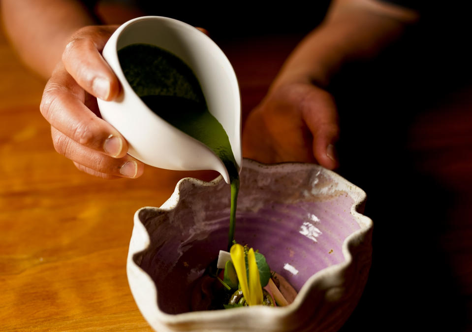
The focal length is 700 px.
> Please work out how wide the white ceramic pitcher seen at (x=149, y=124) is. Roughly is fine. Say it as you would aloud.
eighty millimetres
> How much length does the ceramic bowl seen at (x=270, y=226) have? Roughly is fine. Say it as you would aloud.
one hundred fifty-two millimetres
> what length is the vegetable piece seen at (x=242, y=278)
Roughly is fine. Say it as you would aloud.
thirty-five millimetres
